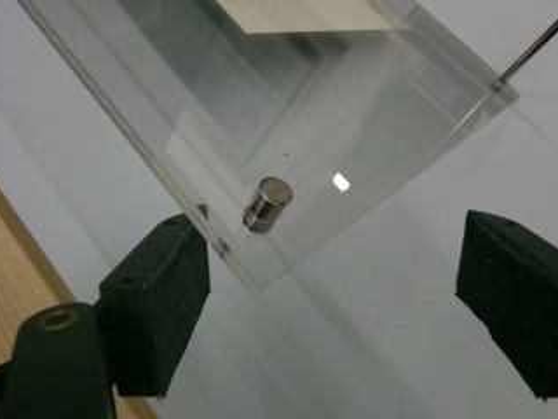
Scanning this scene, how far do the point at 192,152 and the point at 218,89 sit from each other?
38mm

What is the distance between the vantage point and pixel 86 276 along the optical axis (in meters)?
0.133

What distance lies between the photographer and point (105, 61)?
17.1cm

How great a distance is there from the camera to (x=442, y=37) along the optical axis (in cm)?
24.8

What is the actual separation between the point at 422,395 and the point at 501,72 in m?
0.222

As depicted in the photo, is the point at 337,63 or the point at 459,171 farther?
the point at 337,63

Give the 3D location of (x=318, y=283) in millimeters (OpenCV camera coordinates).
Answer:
(15, 27, 139)

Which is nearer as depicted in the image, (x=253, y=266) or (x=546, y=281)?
(x=546, y=281)

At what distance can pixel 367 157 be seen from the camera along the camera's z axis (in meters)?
0.177

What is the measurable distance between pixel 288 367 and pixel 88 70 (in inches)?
5.76

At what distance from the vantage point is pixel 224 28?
0.199 metres

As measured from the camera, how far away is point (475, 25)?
0.269m

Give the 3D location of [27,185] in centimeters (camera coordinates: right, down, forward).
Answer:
(-9.0, -0.8, 14.1)

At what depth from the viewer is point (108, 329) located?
0.067 m

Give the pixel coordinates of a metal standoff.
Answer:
(269, 205)

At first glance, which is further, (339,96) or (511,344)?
(339,96)

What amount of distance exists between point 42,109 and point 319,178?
11.4 centimetres

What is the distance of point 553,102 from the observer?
24.5 cm
